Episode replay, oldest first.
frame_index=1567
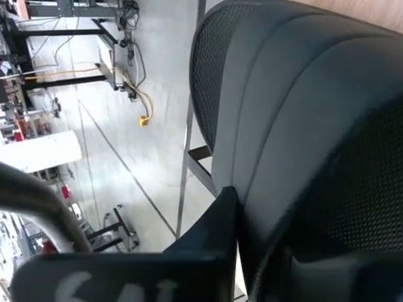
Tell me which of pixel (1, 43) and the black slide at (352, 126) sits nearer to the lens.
black slide at (352, 126)
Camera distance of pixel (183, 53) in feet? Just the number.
6.6
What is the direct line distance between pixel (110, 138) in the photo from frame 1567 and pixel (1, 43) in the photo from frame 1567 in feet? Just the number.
6.4
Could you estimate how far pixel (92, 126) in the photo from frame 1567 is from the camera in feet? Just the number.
15.5
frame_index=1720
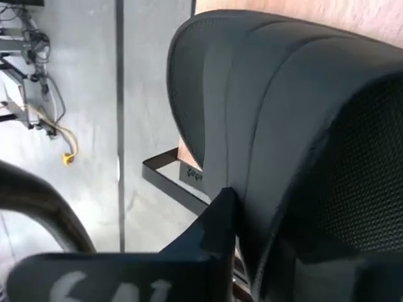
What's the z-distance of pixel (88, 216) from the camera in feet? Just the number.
9.5
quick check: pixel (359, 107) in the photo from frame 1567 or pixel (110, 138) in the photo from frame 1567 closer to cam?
pixel (359, 107) in the photo from frame 1567
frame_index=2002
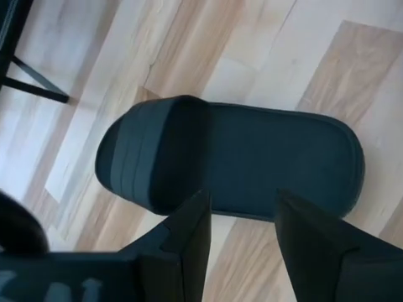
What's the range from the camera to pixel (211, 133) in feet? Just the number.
0.7
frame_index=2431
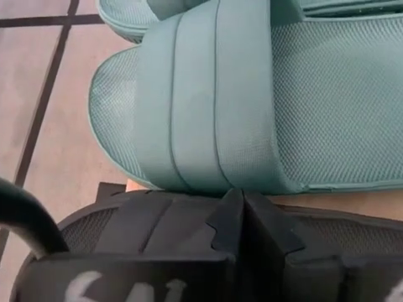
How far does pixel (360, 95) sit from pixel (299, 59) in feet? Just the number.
0.1
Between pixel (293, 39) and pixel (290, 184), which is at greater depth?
pixel (293, 39)
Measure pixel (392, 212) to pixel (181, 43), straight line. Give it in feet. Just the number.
0.4
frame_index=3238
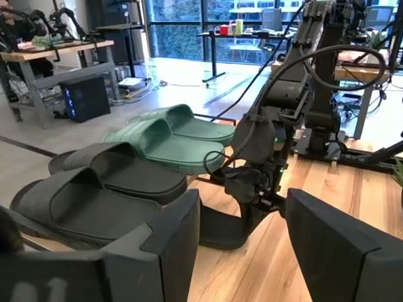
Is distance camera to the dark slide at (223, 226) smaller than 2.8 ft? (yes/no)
yes
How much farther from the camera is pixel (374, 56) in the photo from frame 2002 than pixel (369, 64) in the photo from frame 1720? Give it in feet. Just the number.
0.4
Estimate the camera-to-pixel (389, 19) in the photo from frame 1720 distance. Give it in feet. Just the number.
0.3
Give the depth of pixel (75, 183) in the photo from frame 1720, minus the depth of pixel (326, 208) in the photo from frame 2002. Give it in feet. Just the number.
8.8
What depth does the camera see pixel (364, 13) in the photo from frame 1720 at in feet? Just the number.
0.3
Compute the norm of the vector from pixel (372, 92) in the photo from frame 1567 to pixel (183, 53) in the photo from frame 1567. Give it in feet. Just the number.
6.8
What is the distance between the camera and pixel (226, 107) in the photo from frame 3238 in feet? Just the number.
12.0
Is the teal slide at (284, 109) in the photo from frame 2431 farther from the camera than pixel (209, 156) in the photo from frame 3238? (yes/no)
no
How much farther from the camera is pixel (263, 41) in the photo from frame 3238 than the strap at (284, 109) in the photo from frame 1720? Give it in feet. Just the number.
15.1
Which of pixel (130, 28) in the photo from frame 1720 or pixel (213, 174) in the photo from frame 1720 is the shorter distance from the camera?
pixel (213, 174) in the photo from frame 1720
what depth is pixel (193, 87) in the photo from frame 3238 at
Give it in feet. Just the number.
14.9
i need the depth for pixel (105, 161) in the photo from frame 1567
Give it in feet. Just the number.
15.6
